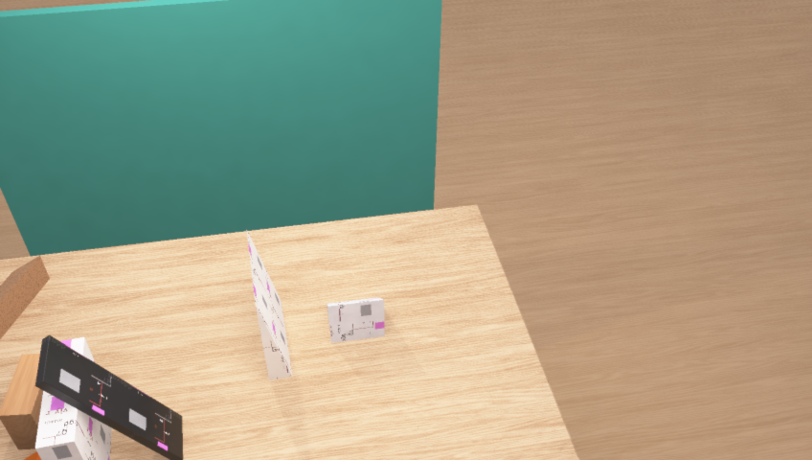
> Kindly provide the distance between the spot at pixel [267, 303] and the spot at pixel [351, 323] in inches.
4.1 inches
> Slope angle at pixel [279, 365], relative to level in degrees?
90 degrees
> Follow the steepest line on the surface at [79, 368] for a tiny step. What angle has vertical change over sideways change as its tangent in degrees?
60 degrees
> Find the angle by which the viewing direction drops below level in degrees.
42 degrees
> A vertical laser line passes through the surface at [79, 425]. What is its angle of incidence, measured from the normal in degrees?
88 degrees
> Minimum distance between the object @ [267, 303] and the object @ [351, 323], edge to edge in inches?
2.0 inches
